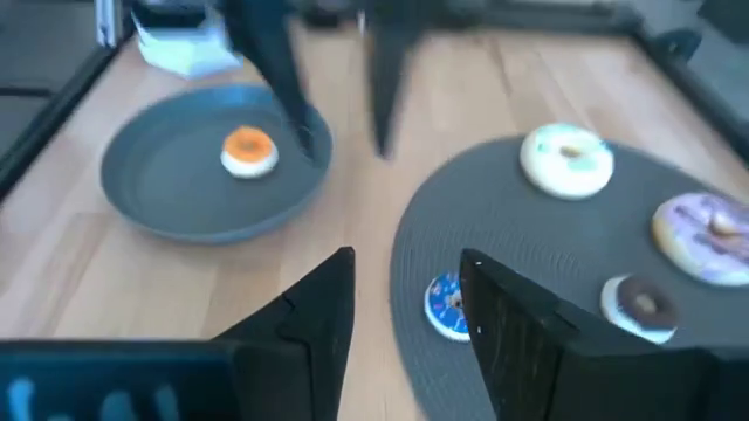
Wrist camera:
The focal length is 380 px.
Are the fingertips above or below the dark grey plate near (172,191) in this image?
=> Below.
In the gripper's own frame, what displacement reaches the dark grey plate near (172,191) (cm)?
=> Left: 19 centimeters, down: 4 centimeters, forward: 22 centimeters.
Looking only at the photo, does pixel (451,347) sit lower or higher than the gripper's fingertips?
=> Lower.
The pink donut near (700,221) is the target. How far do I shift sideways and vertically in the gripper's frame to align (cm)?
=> Right: 26 centimeters, down: 6 centimeters.
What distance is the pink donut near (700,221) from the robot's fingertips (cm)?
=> 33 centimeters.
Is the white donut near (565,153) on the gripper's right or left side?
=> Right.
